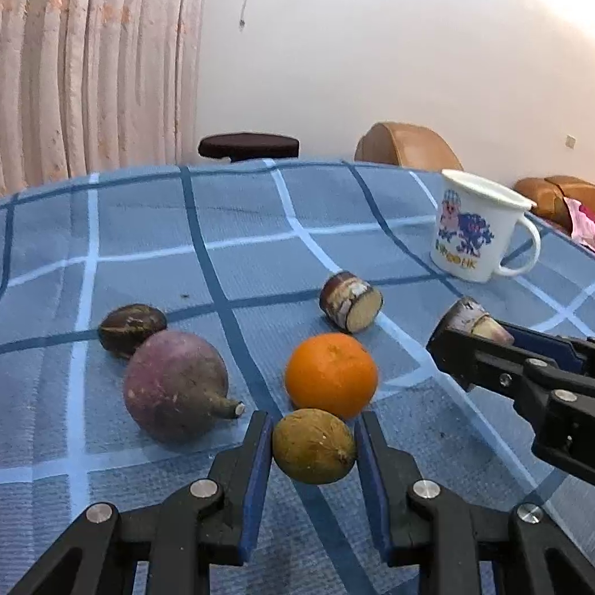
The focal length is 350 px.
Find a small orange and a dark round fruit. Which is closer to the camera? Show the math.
Small orange: at (330, 372), depth: about 16.2 cm
Dark round fruit: at (127, 326), depth: about 18.4 cm
Compare the depths: 16.2 < 18.4
Answer: small orange
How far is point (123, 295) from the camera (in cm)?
24.2
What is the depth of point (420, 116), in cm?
206.2
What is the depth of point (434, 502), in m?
0.072
